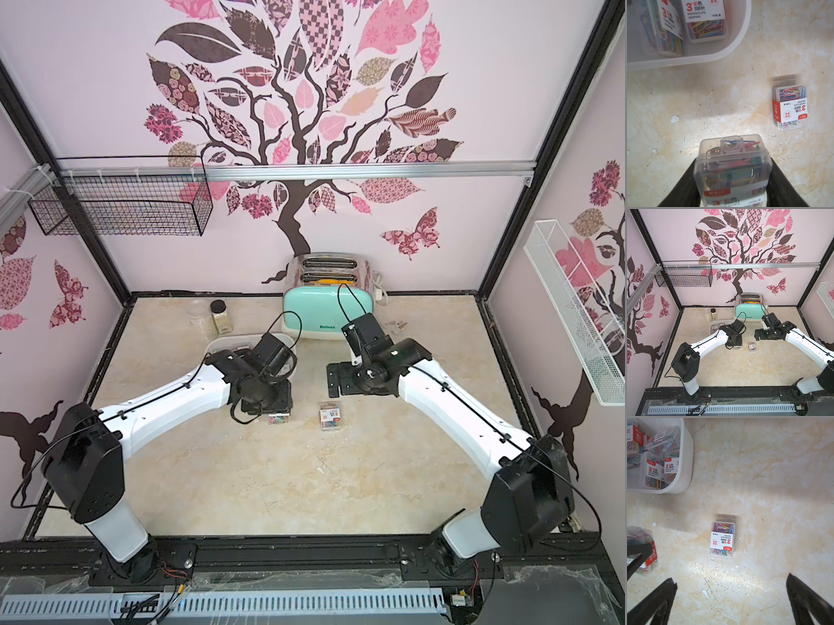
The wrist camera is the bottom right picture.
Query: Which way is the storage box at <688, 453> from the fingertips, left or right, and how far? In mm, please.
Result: 92 millimetres left
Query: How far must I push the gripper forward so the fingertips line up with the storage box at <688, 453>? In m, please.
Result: 0.210 metres
